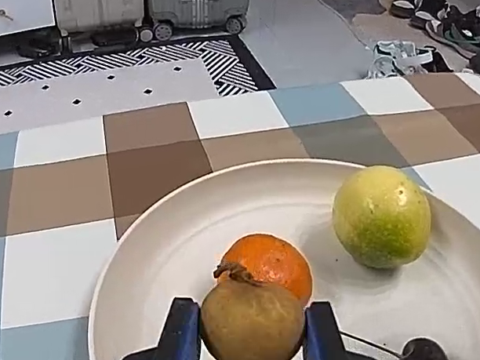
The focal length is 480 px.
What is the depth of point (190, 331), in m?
0.10
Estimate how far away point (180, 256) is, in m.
0.29
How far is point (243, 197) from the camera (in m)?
0.31
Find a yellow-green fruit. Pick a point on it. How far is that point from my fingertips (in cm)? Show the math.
Where the fingertips would meet: at (250, 315), depth: about 13.1 cm
Yellow-green fruit: at (380, 205), depth: about 26.3 cm
Ahead = object depth - fingertip depth = 26.3 - 13.1 = 13.2 cm
Right of the fingertips: about 7.2 cm
Down from the fingertips: about -2.6 cm
Distance = sqrt(ahead^2 + right^2 + down^2) = sqrt(13.2^2 + 7.2^2 + (-2.6)^2) = 15.3 cm
